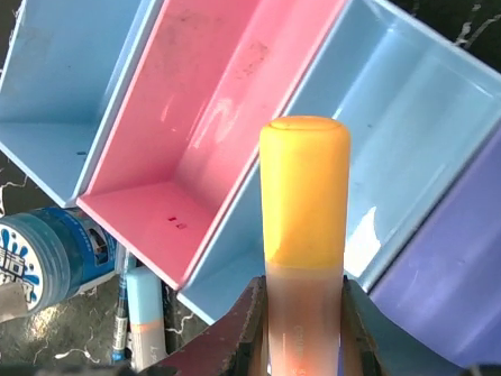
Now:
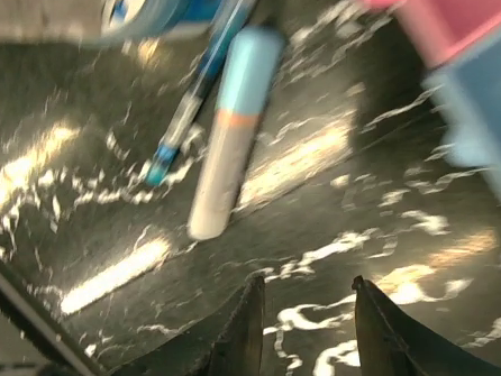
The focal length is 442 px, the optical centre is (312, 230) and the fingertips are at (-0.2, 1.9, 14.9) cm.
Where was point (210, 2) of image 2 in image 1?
[104, 261]
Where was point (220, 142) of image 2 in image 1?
[138, 344]
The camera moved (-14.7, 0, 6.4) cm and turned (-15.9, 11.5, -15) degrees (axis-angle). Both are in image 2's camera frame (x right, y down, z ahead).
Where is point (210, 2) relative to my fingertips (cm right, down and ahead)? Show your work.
Same point in image 1: (104, 261)
Lens distortion: small
With the camera's turn undone = (104, 261) rotated by (15.9, -11.5, 15) degrees = (-12, 55)
Shift in x = -12 - 210 = -222 px
Pixels from centre = -12 - 312 = -324 px
Depth = (focal length * move right - pixels from centre * move ahead) / shift = (442 * (-14.7) - (-324) * 6.4) / (-222) = (-6497.4 - (-2073.6)) / (-222) = -4423.8 / (-222) = 19.9 cm
Right of the camera = (x - centre x) * depth / focal length = (210 - 312) * 19.9 / 442 = -4.6 cm
Down from the camera = (y - centre y) * depth / focal length = (2 - 230) * 19.9 / 442 = -10.3 cm
From the fingertips = (right, down, depth) - fingertips = (-4.6, -10.3, 19.9) - (-0.2, 1.9, 14.9) = (-4.4, -12.2, 5.0) cm
Would closing now pinch that exact spot? no
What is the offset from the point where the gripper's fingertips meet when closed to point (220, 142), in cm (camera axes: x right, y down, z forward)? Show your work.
Same point in image 1: (138, 344)
Lens distortion: small
With the camera's turn undone = (138, 344) rotated by (15.9, -11.5, 15) degrees = (20, 160)
Shift in x = 20 - 220 = -200 px
Pixels from centre = 20 - 312 = -292 px
Depth = (focal length * move right - pixels from centre * move ahead) / shift = (442 * (-14.7) - (-292) * 6.4) / (-200) = (-6497.4 - (-1868.8)) / (-200) = -4628.6 / (-200) = 23.1 cm
Right of the camera = (x - centre x) * depth / focal length = (220 - 312) * 23.1 / 442 = -4.8 cm
Down from the camera = (y - centre y) * depth / focal length = (142 - 230) * 23.1 / 442 = -4.6 cm
From the fingertips = (right, down, depth) - fingertips = (-4.8, -4.6, 23.1) - (-0.2, 1.9, 14.9) = (-4.6, -6.5, 8.2) cm
Would closing now pinch that exact spot? no
